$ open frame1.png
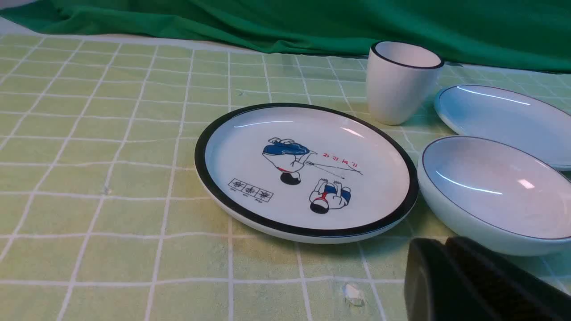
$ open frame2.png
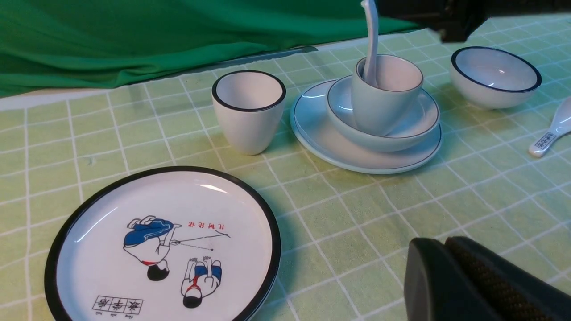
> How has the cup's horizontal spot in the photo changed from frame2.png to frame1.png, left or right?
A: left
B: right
B
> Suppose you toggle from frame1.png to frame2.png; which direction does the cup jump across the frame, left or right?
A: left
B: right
A
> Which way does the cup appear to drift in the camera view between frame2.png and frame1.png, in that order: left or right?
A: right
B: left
A
